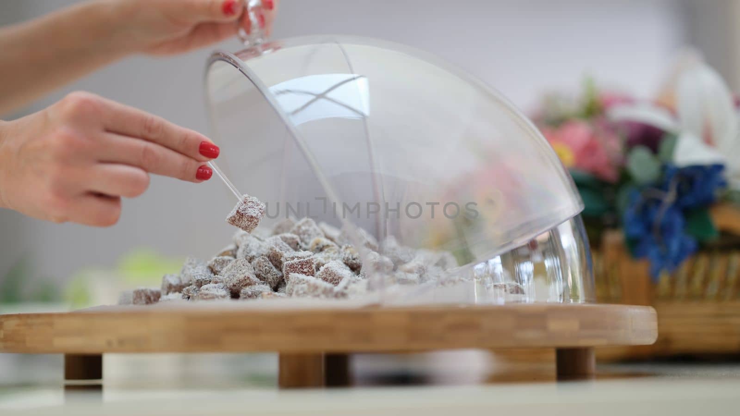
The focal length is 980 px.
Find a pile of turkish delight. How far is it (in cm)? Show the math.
Location: (297, 263)
Endpoints: (122, 296), (453, 258)
Size in the image = sqrt((453 - 122)**2 + (296 - 258)**2) = 333 px
Real size ~ 21.8 cm
Depth = focal length * real size / size in the image = 980 * 21.8 / 333 = 64.2 cm
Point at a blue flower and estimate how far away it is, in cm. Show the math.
Location: (668, 215)
Endpoints: (638, 258), (702, 166)
Size in the image = sqrt((702 - 638)**2 + (258 - 166)**2) = 112 px
Real size ~ 10.4 cm
Depth = focal length * real size / size in the image = 980 * 10.4 / 112 = 91.0 cm
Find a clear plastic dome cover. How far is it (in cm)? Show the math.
Location: (401, 167)
Endpoints: (209, 66), (590, 273)
Size in the image = sqrt((590 - 209)**2 + (273 - 66)**2) = 434 px
Real size ~ 29.1 cm
Depth = focal length * real size / size in the image = 980 * 29.1 / 434 = 65.7 cm
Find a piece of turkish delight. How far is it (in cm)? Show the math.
Location: (308, 286)
Endpoints: (288, 284), (333, 291)
Size in the image = sqrt((333 - 288)**2 + (291 - 284)**2) = 46 px
Real size ~ 2.8 cm
Depth = focal length * real size / size in the image = 980 * 2.8 / 46 = 59.7 cm
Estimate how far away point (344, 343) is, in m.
0.531
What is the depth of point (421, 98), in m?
0.668
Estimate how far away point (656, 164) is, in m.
0.931
